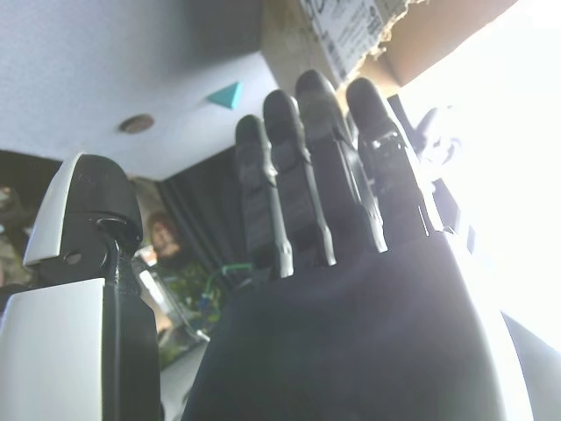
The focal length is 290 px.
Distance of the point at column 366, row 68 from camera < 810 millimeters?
yes

